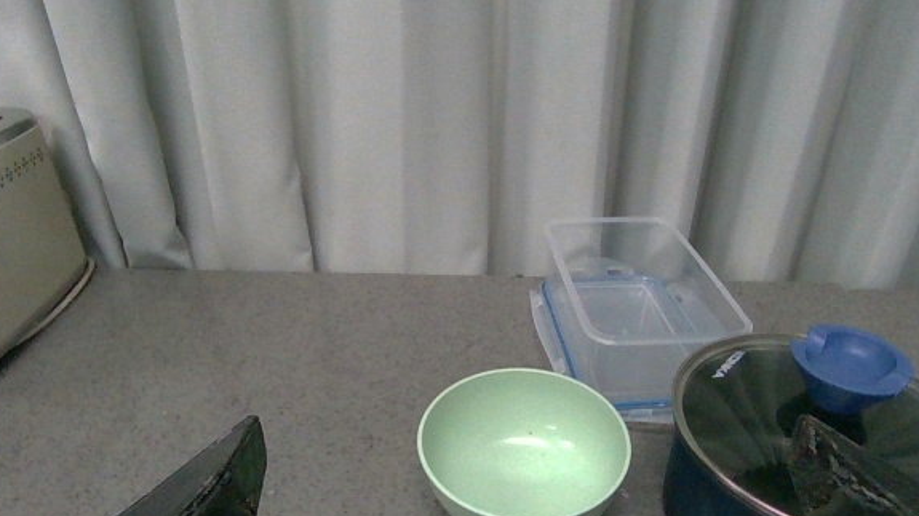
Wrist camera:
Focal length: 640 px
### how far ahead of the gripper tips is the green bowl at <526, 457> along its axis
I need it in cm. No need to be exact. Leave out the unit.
26

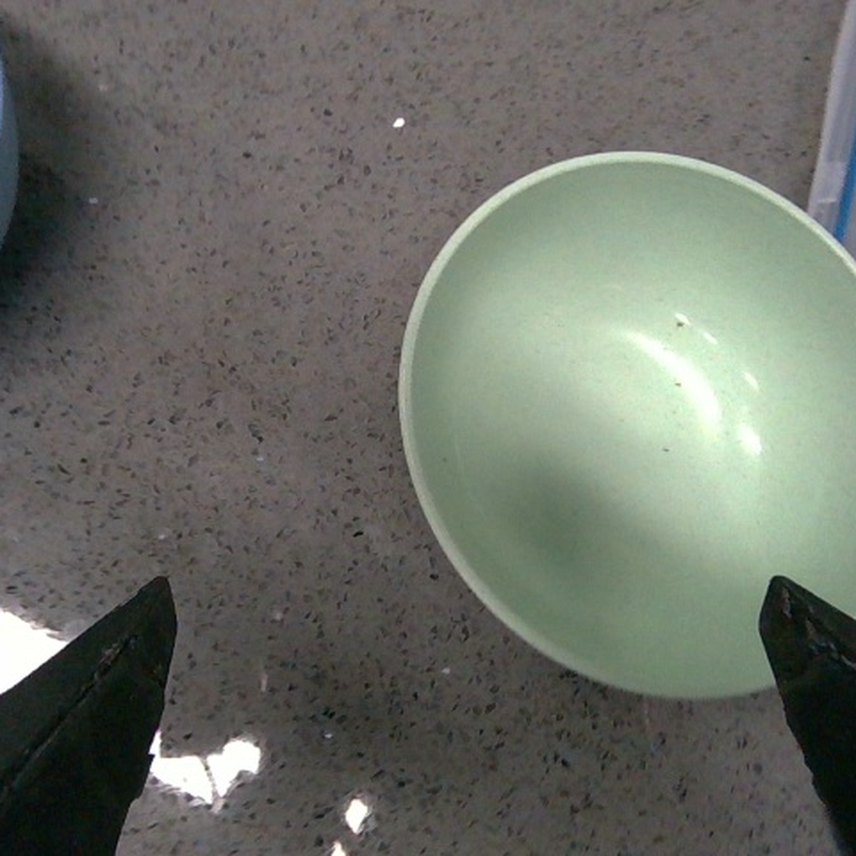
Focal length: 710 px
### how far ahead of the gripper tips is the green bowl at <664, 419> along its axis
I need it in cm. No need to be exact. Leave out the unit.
11

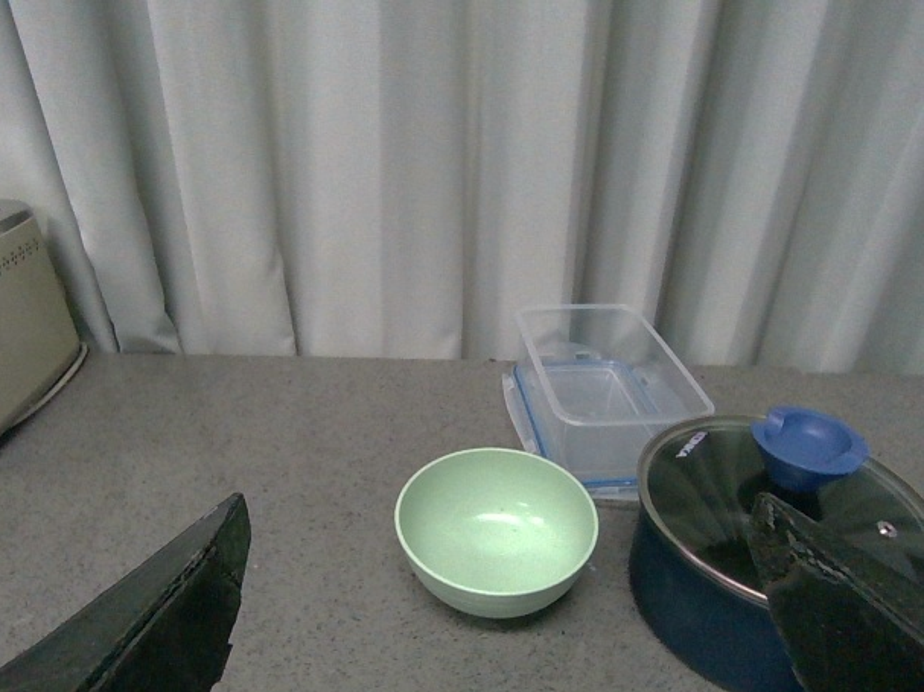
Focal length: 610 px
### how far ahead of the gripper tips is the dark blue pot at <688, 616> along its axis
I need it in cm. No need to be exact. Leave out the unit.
16

